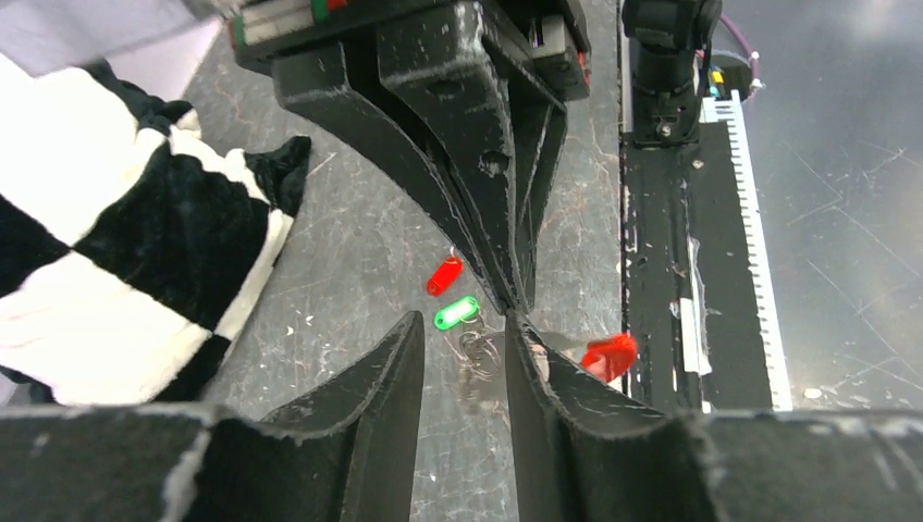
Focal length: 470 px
To be in line with the red-headed key at (450, 271), the fingertips should slide 0.7 inches to the left.
With respect to the gripper tips, the lateral displacement of the black-and-white checkered pillow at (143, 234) is 11.5 inches to the left.
The forward distance from the fingertips along the gripper's pointing direction to the black-and-white checkered pillow is 8.3 inches.
